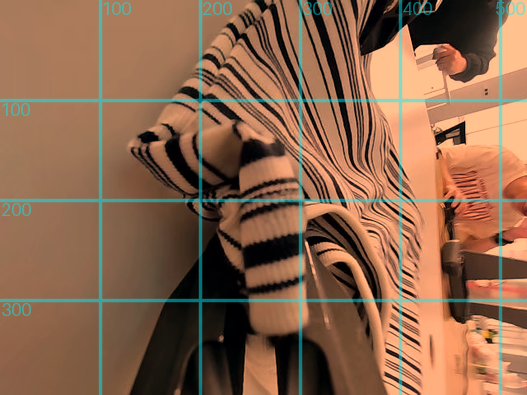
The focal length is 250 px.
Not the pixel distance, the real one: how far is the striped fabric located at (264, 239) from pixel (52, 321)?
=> 56mm.
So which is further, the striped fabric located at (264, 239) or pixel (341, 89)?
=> Pixel (341, 89).
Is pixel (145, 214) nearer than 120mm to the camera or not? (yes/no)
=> Yes.
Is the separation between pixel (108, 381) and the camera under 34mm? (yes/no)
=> No.
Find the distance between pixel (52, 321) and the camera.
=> 60mm.
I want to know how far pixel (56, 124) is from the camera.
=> 64mm.
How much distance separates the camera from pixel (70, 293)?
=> 63mm.
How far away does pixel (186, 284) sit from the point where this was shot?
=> 64mm.
